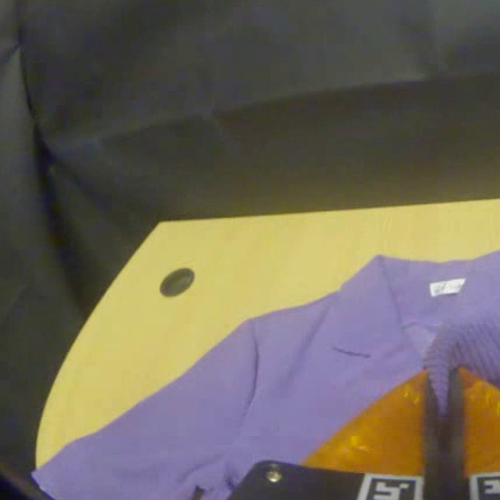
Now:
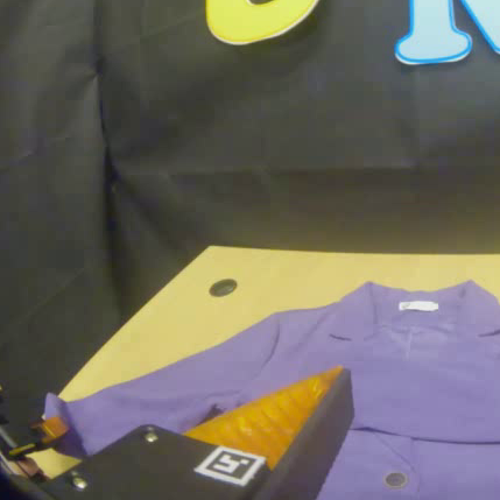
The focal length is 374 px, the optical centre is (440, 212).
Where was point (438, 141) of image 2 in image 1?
[463, 44]
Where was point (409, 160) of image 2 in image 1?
[420, 73]
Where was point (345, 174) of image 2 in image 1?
[326, 102]
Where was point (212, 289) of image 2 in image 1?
[164, 286]
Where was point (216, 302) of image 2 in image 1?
[170, 305]
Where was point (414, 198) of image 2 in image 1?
[429, 129]
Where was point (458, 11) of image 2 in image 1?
out of view
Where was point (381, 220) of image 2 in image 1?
[383, 164]
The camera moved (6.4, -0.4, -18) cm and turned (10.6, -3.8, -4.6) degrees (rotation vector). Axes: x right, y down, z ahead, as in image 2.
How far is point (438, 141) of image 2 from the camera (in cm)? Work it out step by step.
Match in image 1: (463, 44)
Lens distortion: too large to triangulate
Depth ~ 55.8 cm
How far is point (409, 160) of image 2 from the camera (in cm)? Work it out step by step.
Match in image 1: (420, 73)
Lens distortion: too large to triangulate
Depth ~ 57.9 cm
